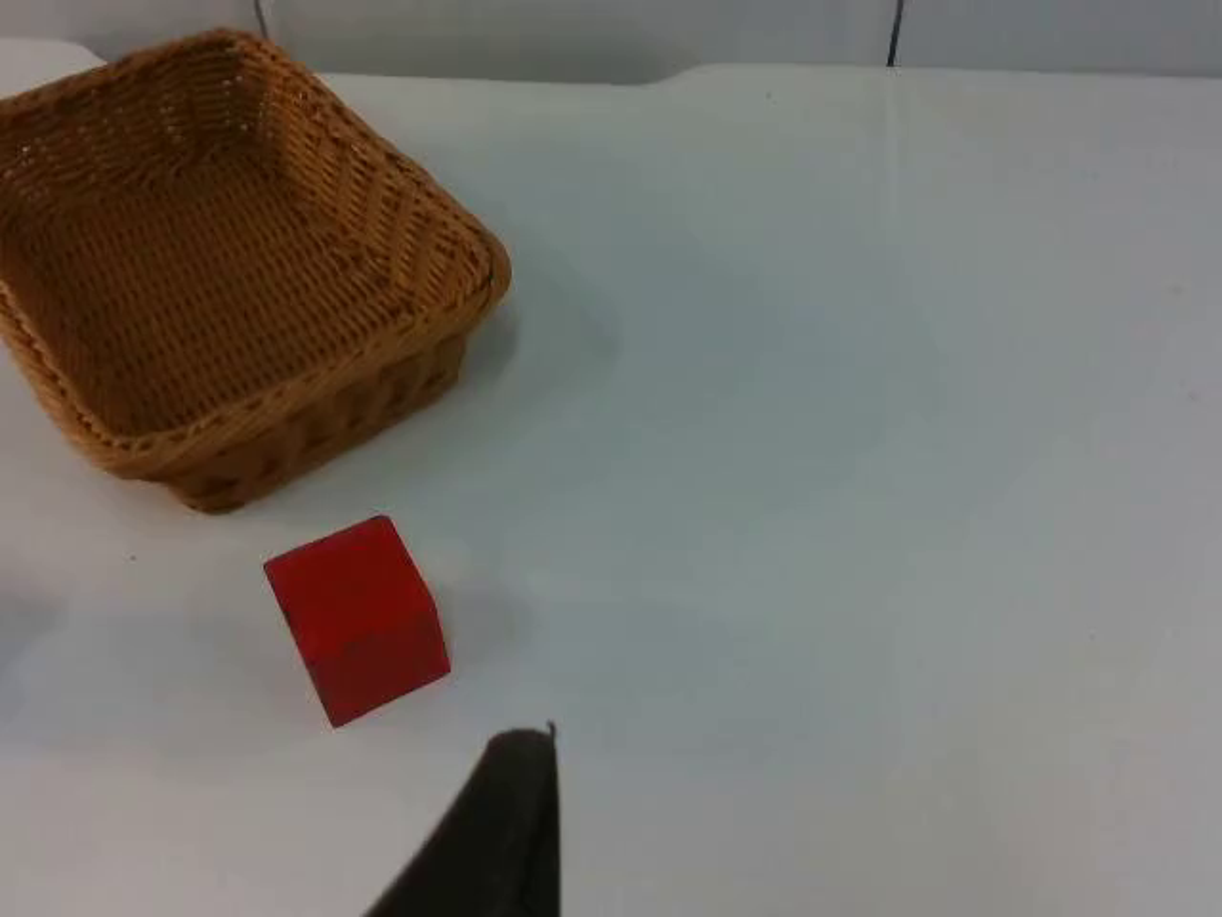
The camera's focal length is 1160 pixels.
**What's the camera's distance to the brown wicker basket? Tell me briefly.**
Estimated at 591 millimeters.

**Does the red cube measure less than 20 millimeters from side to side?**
No

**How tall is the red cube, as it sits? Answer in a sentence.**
I'd say 49 millimeters.

